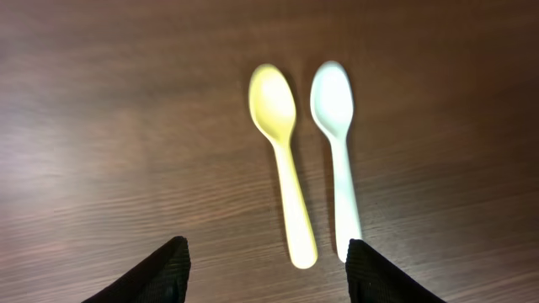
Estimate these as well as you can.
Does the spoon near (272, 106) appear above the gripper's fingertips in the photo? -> yes
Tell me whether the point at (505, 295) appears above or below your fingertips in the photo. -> below
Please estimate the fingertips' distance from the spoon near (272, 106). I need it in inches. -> roughly 5.1 inches
